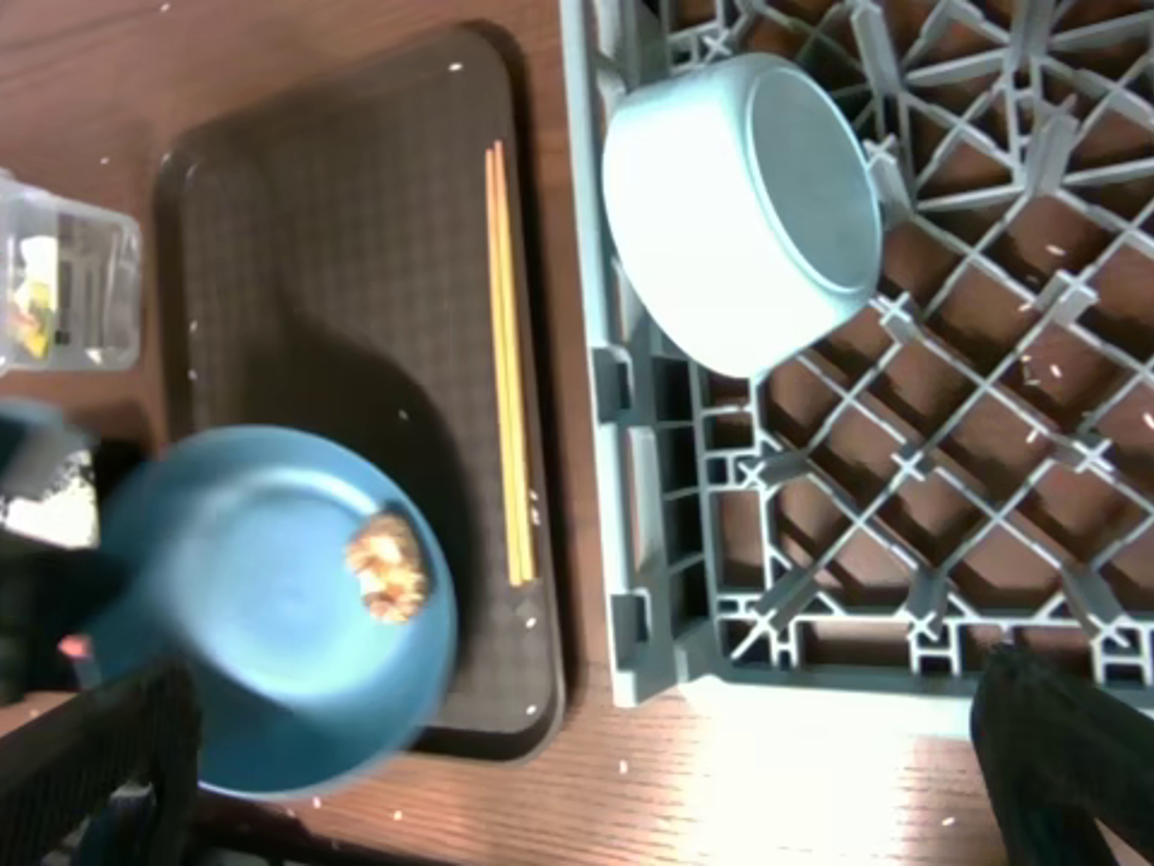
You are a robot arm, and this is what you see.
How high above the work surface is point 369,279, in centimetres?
0.0
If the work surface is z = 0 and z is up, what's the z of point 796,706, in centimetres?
2.6
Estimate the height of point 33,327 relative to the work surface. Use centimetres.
8.0
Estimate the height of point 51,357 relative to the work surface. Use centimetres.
6.9
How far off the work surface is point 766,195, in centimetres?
12.9
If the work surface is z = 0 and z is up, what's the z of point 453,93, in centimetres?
0.0
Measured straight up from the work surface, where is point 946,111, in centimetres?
1.6
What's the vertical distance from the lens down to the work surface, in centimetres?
36.8
